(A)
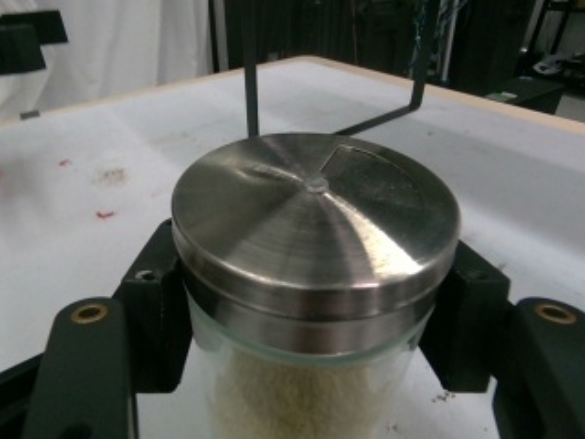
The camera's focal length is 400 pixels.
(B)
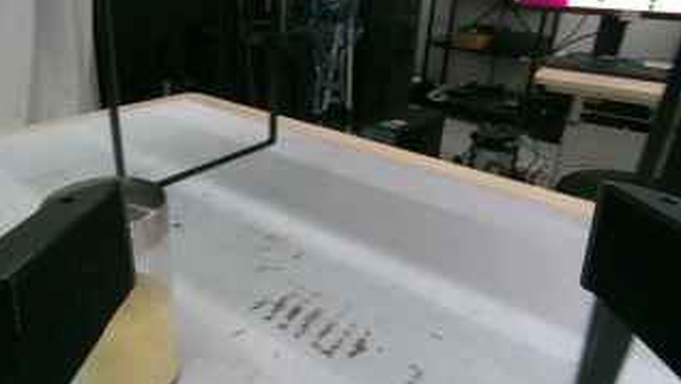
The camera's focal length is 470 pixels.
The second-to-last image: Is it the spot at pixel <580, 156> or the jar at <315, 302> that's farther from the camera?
the spot at pixel <580, 156>

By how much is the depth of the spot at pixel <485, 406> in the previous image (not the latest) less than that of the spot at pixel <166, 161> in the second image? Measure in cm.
32.5 centimetres

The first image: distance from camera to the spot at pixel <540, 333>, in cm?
6.4 centimetres

